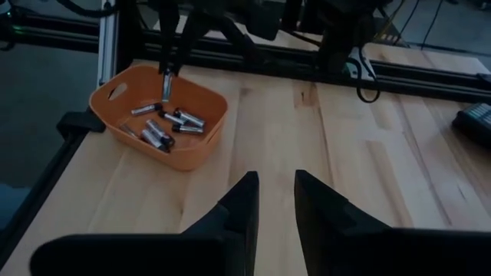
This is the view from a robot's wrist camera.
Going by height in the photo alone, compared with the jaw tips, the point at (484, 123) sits higher.
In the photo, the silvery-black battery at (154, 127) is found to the left of the gripper.
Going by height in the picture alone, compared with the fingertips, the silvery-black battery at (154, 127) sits higher.
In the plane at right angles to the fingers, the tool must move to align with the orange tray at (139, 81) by 0.16 m left and 0.01 m up.
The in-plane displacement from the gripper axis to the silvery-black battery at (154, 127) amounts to 0.14 m left and 0.05 m down.
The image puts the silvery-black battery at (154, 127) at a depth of 0.33 m.
